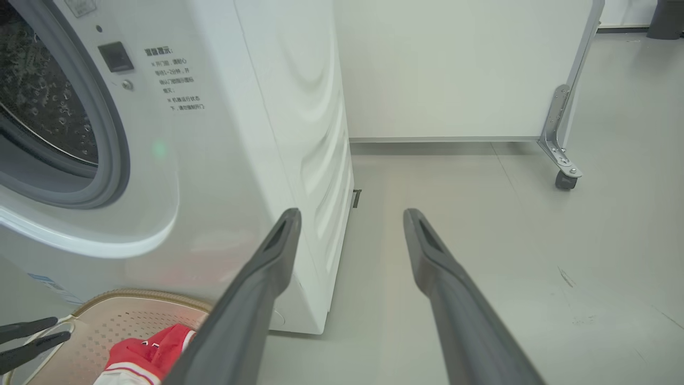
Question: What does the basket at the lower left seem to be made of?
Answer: It seems to be made of plastic.

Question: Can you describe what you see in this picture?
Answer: A white front-loading washing machine stands on a pale floor beside a white panel on a wheeled stand, with a laundry basket holding red and white fabric at the lower left and two dark gripper fingers in the foreground.

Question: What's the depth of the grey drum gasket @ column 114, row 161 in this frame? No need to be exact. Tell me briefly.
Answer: It's 0.27m away.

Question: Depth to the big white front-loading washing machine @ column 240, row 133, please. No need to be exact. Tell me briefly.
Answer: Looks like 0.21m.

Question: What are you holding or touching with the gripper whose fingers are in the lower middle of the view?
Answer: Nothing; it's open and empty.

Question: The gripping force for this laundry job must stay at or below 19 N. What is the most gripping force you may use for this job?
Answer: I may use at most 19 N of gripping force.

